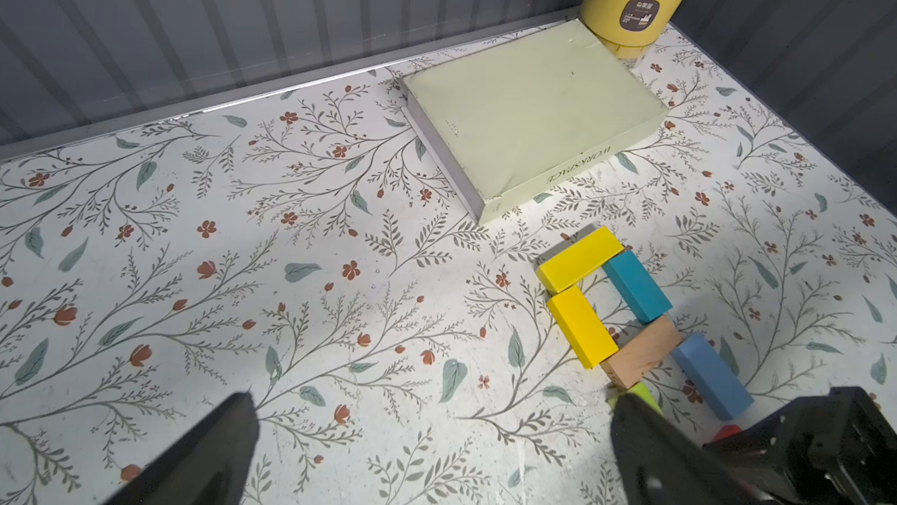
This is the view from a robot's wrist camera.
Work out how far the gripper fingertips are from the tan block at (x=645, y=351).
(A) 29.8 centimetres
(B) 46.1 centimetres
A
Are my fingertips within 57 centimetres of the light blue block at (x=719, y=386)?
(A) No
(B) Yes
B
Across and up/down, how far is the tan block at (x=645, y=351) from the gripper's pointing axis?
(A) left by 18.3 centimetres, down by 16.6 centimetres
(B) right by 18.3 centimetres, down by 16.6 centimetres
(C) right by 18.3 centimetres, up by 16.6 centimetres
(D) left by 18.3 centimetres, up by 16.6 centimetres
B
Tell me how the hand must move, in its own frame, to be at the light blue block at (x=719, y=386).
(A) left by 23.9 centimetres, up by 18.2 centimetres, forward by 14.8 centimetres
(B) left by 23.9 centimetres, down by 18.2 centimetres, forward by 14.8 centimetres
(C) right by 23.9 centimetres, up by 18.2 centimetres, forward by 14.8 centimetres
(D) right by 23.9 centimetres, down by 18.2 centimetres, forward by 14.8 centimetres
D
